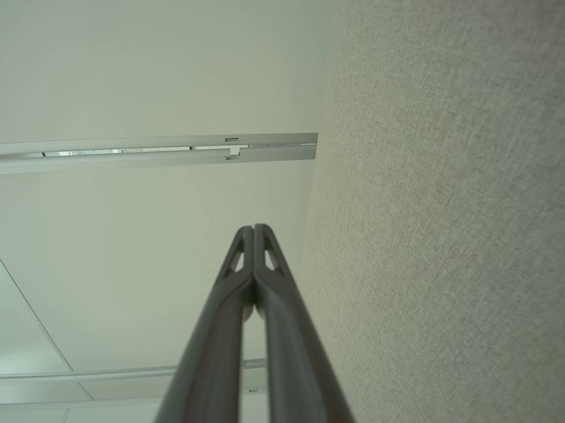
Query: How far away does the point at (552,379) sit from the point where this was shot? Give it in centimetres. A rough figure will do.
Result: It's about 14 centimeters away.
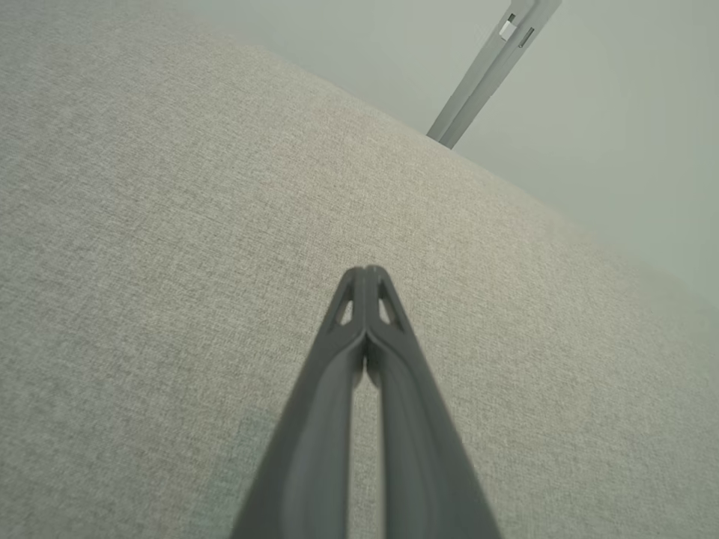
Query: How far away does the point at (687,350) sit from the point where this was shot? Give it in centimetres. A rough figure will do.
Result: It's about 36 centimeters away.
